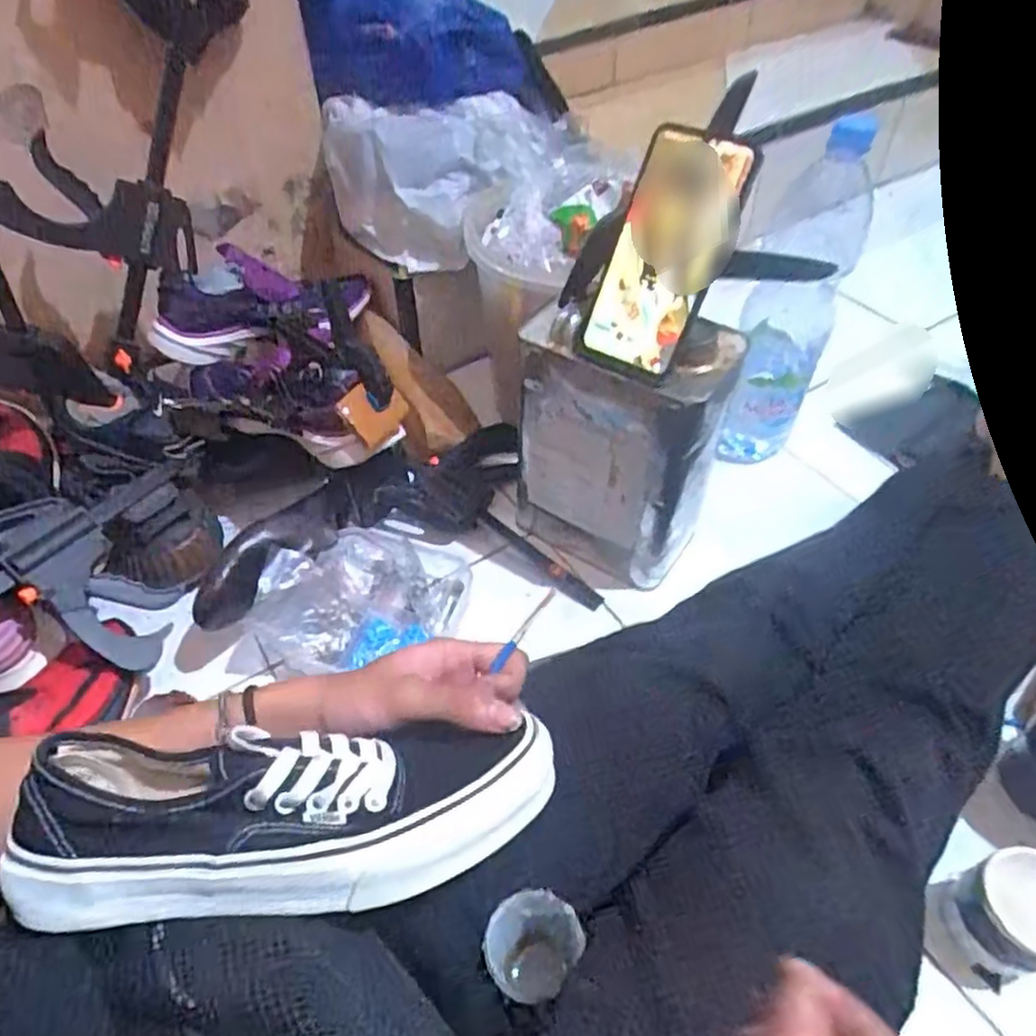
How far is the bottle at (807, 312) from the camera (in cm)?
70.6
